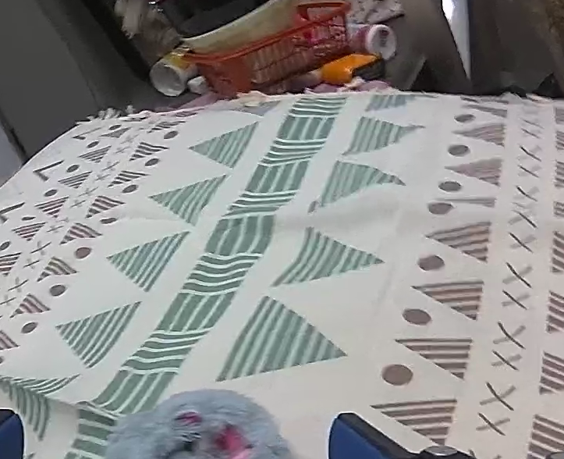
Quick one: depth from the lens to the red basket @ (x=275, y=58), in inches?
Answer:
27.0
